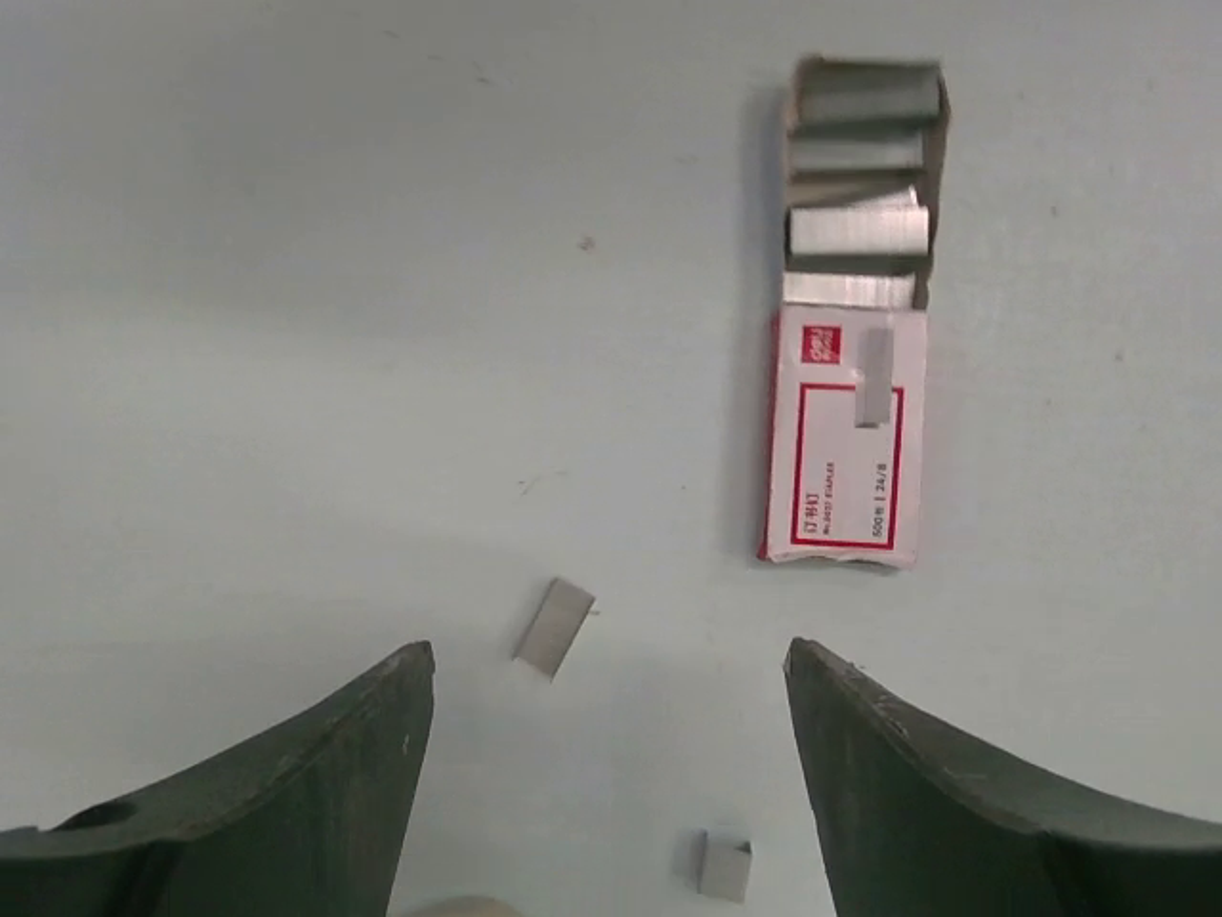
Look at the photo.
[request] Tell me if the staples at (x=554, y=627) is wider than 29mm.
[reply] No
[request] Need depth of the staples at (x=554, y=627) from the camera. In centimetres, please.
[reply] 21.7
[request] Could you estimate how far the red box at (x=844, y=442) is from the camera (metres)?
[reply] 0.189
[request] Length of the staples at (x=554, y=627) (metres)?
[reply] 0.029
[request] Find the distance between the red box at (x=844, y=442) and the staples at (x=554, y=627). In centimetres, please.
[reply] 9.7
